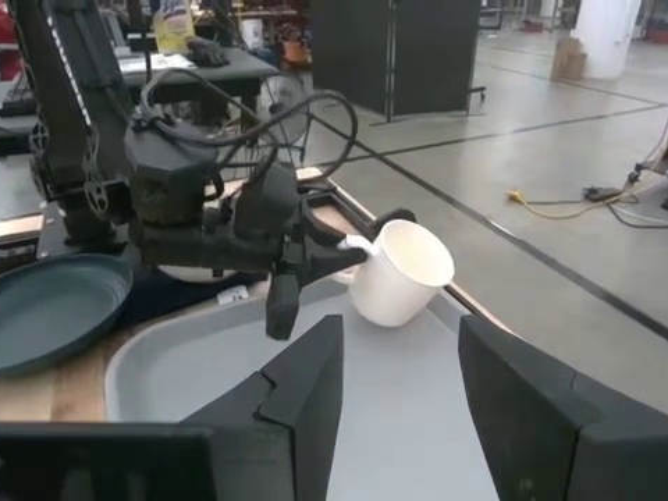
Q: Estimate depth: the white mug seen at (401, 272). No need to be exact. Write numbers in words.
A: Forty-four centimetres.
Q: I want to know how far the spot at pixel (568, 251) is from the camera. No need to be exact. Write numbers in words.
A: Two hundred twenty-five centimetres.
Q: What's the distance to the spot at pixel (532, 84) from the camera position? No need to be exact. Write numbers in words.
A: Five hundred thirty-three centimetres.
Q: Checking: how far is the spot at pixel (142, 77) from my camera right now? No need to be exact. Write numbers in words.
A: One hundred one centimetres.
Q: Relative to the camera, is the spot at pixel (376, 419) farther off than the spot at pixel (348, 48)? Yes or no?
A: No.
